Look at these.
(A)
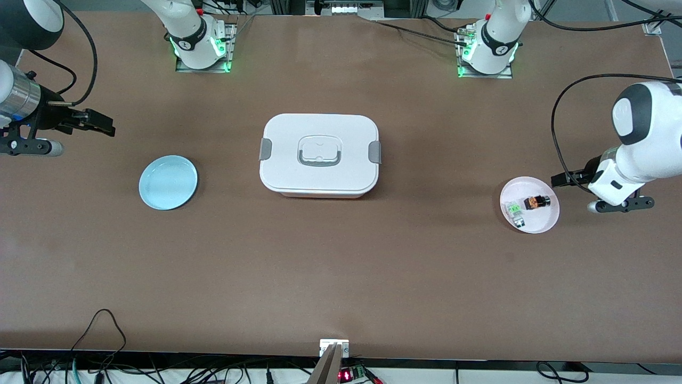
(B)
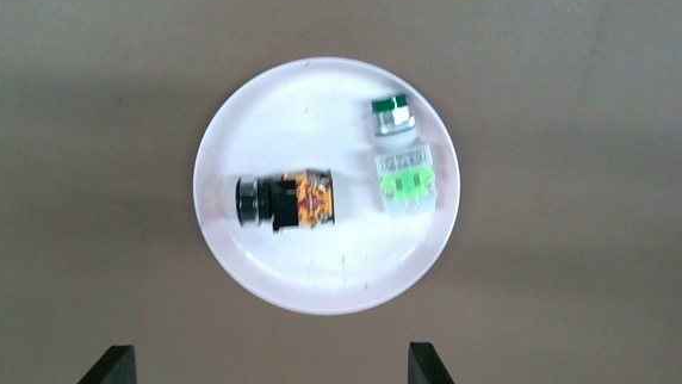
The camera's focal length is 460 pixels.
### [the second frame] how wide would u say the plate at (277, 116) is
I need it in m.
0.187 metres

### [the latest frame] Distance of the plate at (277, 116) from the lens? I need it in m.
0.324 metres

